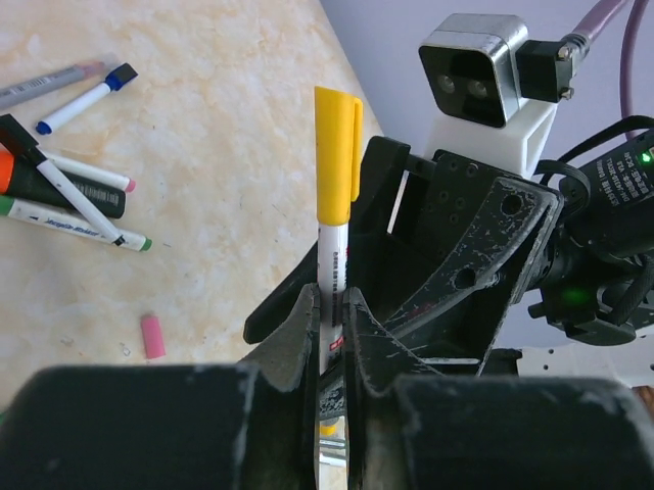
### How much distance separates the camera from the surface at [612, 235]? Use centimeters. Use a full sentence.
The surface at [612, 235] lies at roughly 20.2 centimeters from the camera.

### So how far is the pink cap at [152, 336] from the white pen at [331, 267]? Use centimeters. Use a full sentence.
The distance of the pink cap at [152, 336] from the white pen at [331, 267] is about 22.3 centimeters.

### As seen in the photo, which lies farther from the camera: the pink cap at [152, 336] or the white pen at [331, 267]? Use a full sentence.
Of the pair the pink cap at [152, 336] and the white pen at [331, 267], the one farther out is the pink cap.

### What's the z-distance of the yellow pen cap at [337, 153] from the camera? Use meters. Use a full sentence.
From where the picture was taken, the yellow pen cap at [337, 153] is about 0.117 meters away.

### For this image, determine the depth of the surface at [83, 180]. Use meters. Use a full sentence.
From the lens, the surface at [83, 180] is about 0.286 meters away.

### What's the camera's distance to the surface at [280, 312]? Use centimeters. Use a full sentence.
In camera coordinates, the surface at [280, 312] has a depth of 18.1 centimeters.

